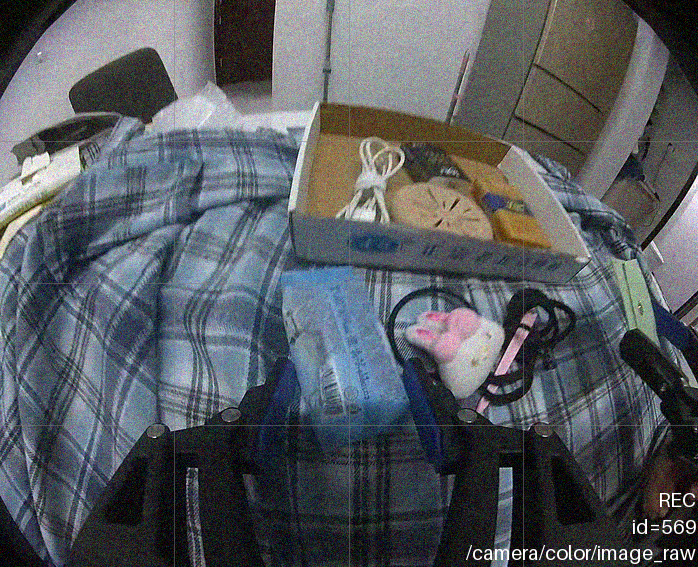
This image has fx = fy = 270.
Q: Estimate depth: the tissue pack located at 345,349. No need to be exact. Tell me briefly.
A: Estimated at 4 inches.
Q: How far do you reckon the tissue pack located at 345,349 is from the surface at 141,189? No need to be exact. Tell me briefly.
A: Straight line: 7 inches.
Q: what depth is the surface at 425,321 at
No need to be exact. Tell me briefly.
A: About 6 inches from the camera.
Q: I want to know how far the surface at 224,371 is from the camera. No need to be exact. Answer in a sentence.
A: The depth is 4 inches.
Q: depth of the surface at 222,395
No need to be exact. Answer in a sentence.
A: It's roughly 4 inches from the lens.
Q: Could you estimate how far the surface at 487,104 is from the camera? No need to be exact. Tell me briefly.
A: Close to 33 inches.
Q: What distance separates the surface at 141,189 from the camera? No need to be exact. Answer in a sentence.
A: It's about 5 inches away.
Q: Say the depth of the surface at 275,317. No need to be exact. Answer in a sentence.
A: It's about 5 inches away.
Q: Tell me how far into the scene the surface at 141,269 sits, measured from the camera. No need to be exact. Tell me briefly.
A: Somewhere near 5 inches.
